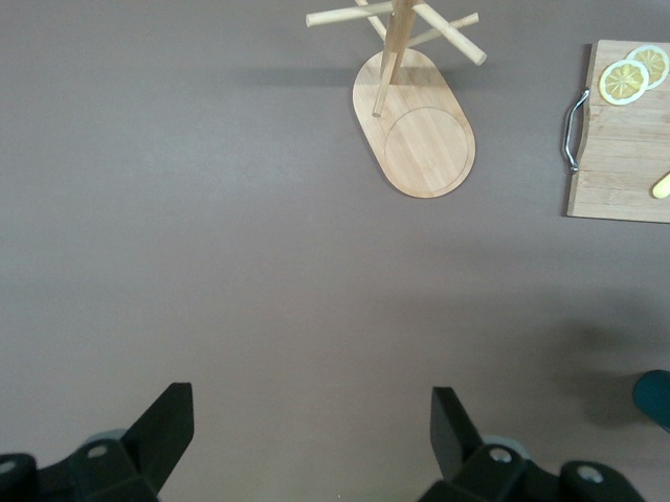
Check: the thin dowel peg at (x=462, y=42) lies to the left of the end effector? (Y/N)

N

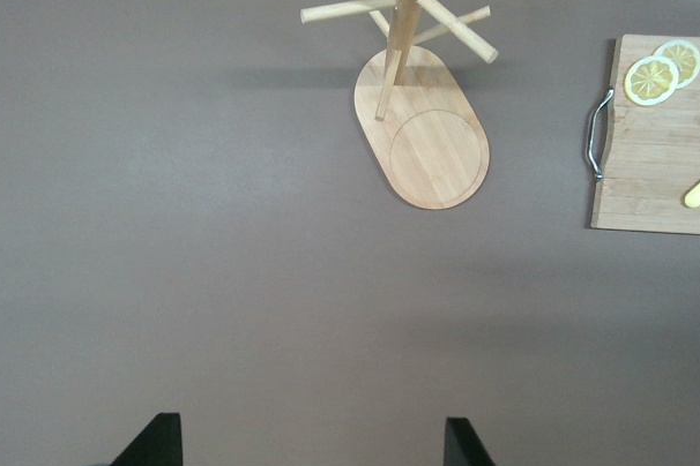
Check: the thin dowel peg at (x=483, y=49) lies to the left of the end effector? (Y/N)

N

